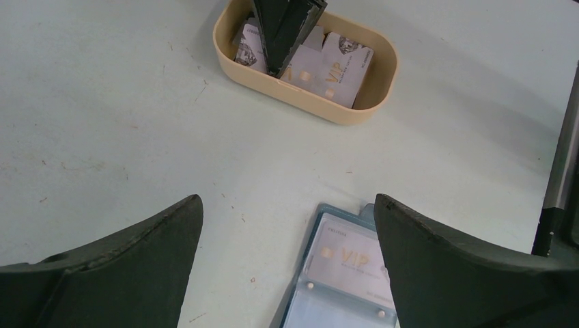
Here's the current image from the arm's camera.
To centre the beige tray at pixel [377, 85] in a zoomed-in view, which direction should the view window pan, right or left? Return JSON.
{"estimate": "right"}
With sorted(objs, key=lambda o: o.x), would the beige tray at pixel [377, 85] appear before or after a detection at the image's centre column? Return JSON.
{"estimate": "after"}
